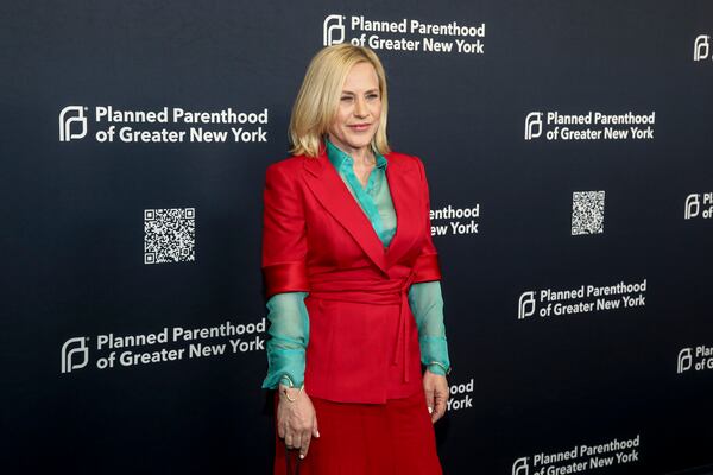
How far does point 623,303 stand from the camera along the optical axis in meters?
3.75

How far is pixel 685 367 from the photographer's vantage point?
3973mm

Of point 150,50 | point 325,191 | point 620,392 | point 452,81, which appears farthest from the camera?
point 620,392

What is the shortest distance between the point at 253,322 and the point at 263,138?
578mm

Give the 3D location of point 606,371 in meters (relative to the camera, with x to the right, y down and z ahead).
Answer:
(1.00, 0.54, 3.77)

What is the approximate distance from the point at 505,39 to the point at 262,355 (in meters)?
1.40

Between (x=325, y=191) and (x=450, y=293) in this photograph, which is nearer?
(x=325, y=191)

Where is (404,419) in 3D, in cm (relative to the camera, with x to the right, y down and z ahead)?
(12, 45, 233)

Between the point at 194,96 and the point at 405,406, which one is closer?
the point at 405,406

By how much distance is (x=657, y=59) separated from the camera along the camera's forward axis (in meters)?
3.70

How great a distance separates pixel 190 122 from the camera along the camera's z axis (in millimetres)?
2752

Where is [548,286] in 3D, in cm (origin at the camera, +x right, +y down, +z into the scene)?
(73, 19, 356)

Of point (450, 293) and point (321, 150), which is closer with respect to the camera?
point (321, 150)

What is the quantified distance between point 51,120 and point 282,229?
0.78m

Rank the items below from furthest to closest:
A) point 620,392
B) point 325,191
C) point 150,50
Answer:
point 620,392 → point 150,50 → point 325,191

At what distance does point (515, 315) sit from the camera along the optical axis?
3502mm

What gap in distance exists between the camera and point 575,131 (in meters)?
3.53

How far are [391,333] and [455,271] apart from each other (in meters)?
1.06

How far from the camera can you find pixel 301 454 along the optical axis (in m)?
2.21

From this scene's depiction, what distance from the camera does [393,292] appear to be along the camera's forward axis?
7.61ft

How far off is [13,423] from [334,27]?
151cm

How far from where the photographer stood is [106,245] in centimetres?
268
